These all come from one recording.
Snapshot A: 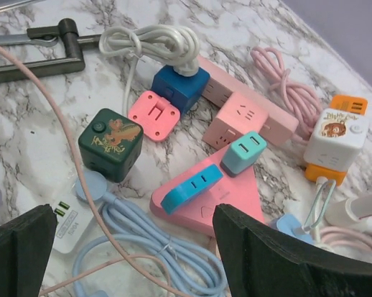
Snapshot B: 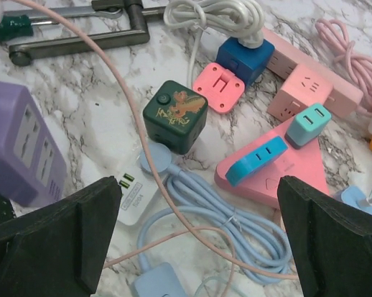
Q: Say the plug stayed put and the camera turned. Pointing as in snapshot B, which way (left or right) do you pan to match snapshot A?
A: Right
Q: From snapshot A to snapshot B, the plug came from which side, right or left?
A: Left
